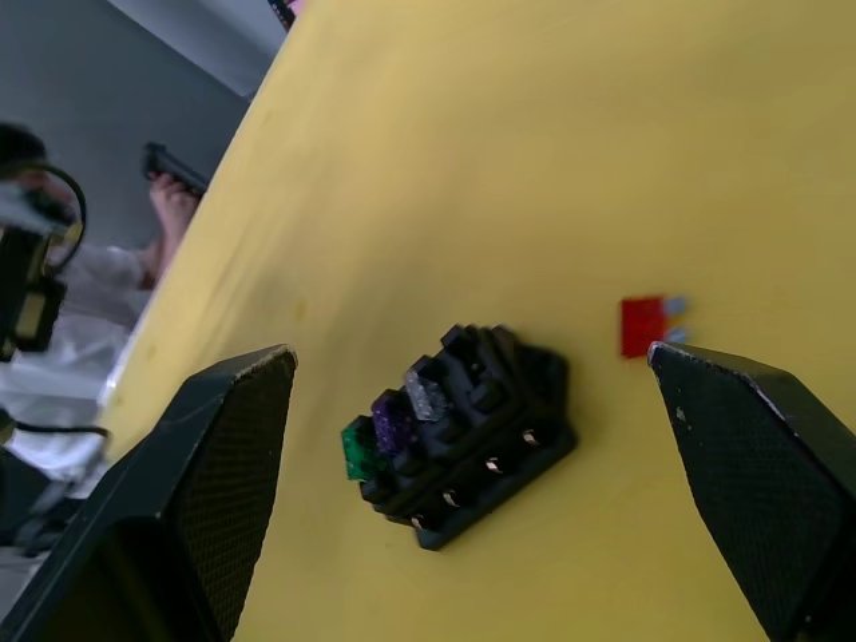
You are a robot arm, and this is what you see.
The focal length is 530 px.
What's the overall length of the green fuse at (364, 460)? Roughly 2.0 cm at its longest.
I'm curious how wide the green fuse at (364, 460) is. Best guess: 1.1 cm.
How far is the green fuse at (364, 460) from where the picture was taken? It's about 16.3 cm away.
